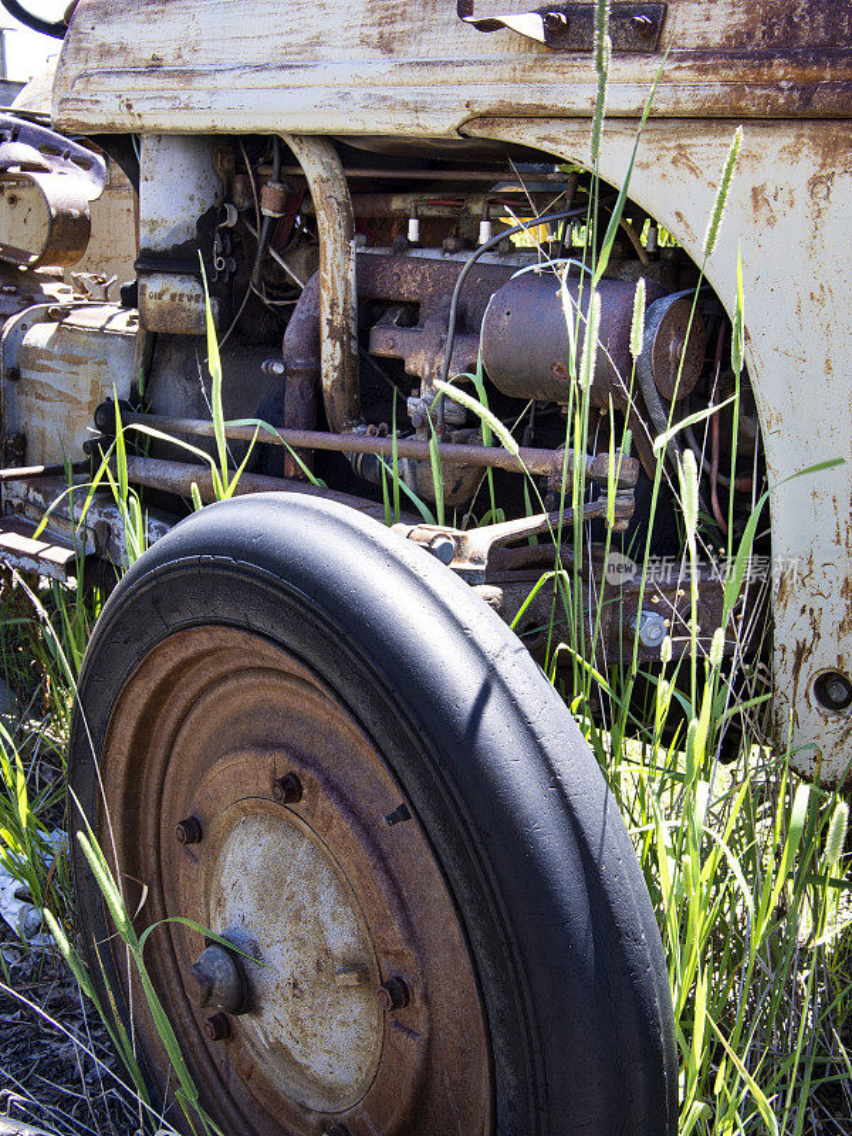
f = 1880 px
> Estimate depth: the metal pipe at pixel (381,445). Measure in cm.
Looks like 188 cm.
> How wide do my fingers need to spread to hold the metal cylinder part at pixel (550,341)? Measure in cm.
Somewhere near 11 cm.
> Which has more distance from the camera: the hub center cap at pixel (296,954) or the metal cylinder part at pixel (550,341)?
The metal cylinder part, by depth.
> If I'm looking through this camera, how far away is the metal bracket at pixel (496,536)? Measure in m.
About 1.60 m from the camera.
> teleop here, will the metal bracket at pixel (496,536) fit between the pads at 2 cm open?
no
